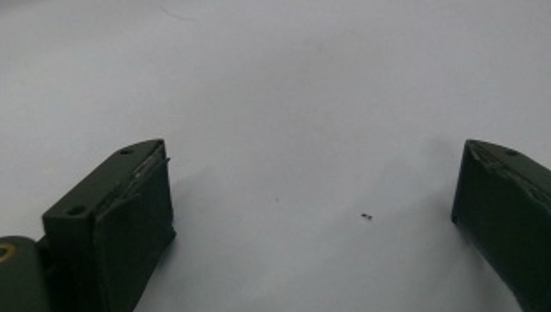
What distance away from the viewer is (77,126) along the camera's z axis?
117mm

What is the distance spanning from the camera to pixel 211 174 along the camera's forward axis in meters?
0.109

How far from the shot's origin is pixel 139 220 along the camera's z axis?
7.5 centimetres

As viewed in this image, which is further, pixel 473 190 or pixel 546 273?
pixel 473 190

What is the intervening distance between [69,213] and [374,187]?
7.5 cm

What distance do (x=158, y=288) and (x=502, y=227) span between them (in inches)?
3.08

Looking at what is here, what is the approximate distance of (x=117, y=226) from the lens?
2.65 inches

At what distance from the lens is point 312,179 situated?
0.108 metres

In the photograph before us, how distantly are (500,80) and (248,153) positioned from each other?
0.281ft

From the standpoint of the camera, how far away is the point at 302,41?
13.2cm

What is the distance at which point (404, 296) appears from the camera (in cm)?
9.2

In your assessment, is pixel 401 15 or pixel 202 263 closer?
pixel 202 263

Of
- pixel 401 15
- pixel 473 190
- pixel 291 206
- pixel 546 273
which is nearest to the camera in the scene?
pixel 546 273

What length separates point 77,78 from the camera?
125 mm

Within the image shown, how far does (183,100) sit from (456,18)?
10.0 centimetres

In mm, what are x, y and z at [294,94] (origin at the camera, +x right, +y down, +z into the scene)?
(6, -19, 121)

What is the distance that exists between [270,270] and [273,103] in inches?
2.01

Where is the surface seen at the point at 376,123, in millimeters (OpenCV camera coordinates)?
(31, -10, 116)

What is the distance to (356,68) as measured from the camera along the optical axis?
12.6cm

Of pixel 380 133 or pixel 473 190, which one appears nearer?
pixel 473 190

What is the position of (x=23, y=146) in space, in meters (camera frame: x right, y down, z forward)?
(-0.073, -0.003, 0.114)

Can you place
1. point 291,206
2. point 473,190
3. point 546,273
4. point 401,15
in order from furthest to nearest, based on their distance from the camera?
point 401,15 > point 291,206 > point 473,190 > point 546,273
